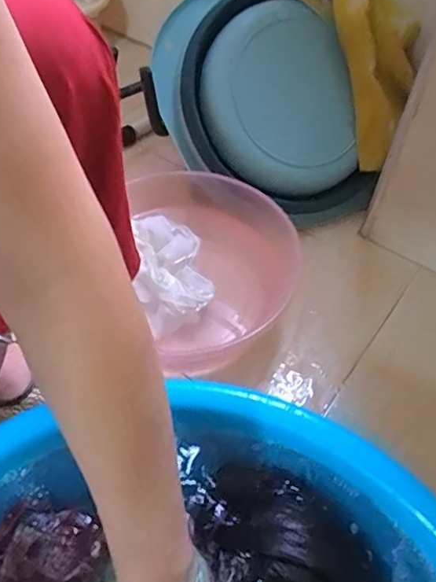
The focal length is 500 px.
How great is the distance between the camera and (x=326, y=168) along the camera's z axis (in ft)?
2.315

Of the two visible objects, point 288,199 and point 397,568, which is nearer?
point 397,568

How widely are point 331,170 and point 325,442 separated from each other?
435 millimetres

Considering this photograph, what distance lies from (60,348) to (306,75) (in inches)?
22.60

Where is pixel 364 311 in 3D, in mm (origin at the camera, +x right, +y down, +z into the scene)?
(194, 26, 673)

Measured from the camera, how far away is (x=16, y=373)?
551 millimetres

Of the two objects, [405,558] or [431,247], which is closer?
[405,558]

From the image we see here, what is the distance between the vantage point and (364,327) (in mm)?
664

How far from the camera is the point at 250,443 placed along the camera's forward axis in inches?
16.32

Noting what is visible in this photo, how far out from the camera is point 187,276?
0.623 m

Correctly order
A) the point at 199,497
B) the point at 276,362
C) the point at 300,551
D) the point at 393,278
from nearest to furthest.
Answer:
the point at 300,551 < the point at 199,497 < the point at 276,362 < the point at 393,278

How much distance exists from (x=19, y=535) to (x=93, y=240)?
0.920 ft

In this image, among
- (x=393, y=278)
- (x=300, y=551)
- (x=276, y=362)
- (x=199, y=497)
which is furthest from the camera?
(x=393, y=278)

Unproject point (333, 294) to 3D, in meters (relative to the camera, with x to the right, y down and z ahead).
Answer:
(0.156, 0.004, 0.684)

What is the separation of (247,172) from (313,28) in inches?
8.83

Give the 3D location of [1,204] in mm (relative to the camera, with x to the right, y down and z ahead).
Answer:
(-87, -35, 194)

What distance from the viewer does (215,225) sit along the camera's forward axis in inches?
27.51

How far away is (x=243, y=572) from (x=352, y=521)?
0.088 m

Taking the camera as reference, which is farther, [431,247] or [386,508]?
[431,247]

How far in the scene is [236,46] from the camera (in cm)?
68.9

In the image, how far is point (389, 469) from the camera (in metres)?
0.387

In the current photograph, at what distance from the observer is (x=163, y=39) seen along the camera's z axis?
67.9cm

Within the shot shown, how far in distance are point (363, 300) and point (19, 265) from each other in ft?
1.787
